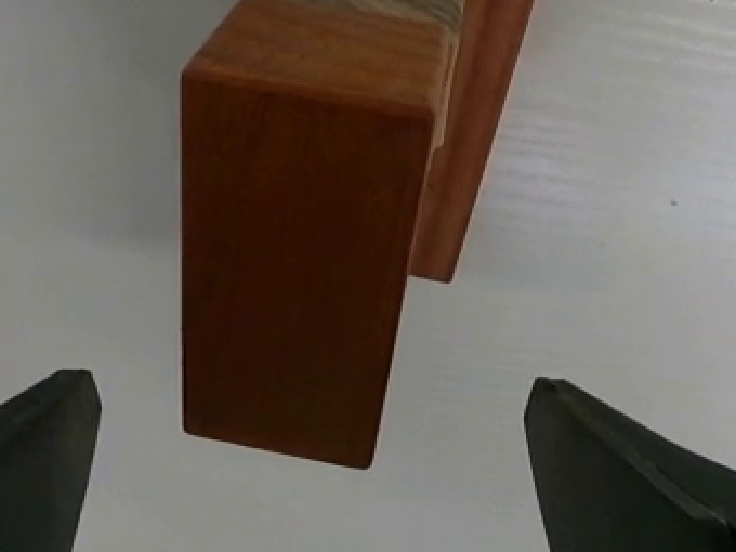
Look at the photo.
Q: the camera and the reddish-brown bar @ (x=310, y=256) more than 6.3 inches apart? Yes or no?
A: no
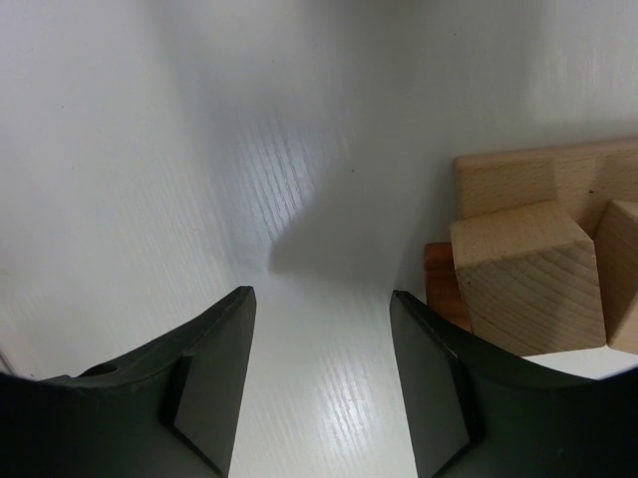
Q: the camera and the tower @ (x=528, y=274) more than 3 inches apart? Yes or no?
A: yes
